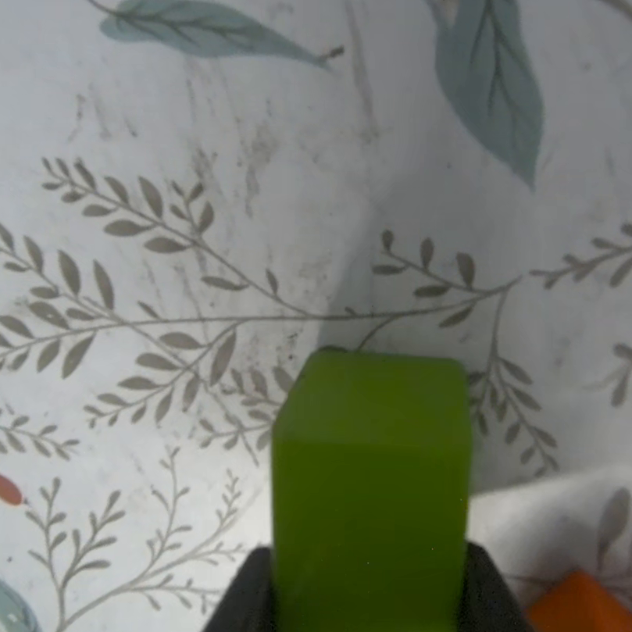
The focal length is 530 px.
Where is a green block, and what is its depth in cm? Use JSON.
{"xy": [371, 455], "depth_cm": 7.5}
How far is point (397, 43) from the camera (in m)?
0.088
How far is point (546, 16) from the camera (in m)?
0.084
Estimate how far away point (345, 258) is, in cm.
9.8
